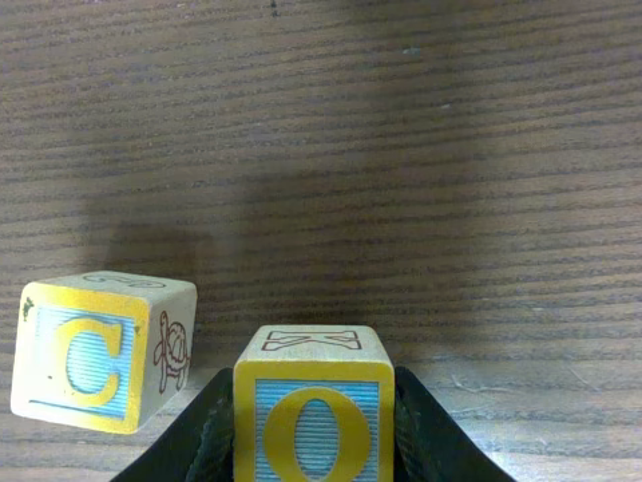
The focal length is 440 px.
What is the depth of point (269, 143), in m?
0.12
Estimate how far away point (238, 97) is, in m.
0.12
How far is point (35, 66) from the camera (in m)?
0.12
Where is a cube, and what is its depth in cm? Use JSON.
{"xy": [104, 326], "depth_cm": 9.2}
